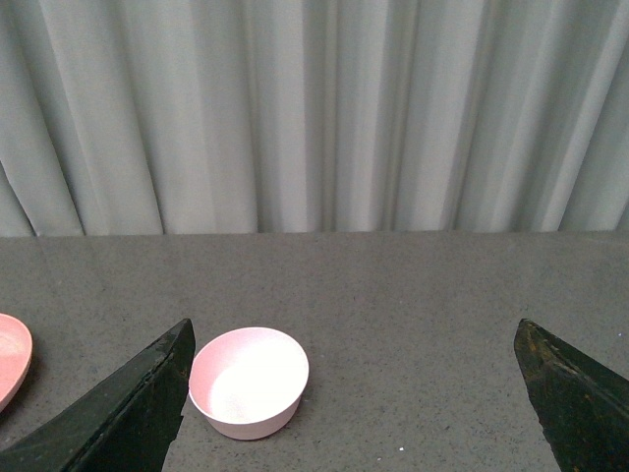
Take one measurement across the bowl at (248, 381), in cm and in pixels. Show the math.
Physical span ≈ 12.4 cm
Edge pixels: (249, 327), (249, 440)
Span in pixels = 440 − 327 = 113 px
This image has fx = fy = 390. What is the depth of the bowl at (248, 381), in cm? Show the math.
Distance = focal length × physical span ÷ span in pixels = 390 × 12.4 ÷ 113 = 42.8 cm
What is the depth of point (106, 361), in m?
0.462
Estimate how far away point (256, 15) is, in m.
0.571
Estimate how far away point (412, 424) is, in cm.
39.5
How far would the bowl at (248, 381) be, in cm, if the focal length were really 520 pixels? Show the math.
Distance = focal length × physical span ÷ span in pixels = 520 × 12.4 ÷ 113 = 57.1 cm
